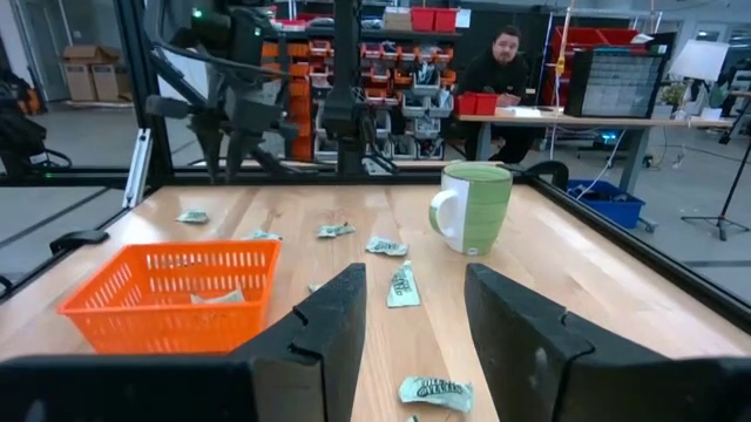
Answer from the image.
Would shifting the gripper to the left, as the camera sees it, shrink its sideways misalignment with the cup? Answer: no
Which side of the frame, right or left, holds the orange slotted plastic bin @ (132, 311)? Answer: left
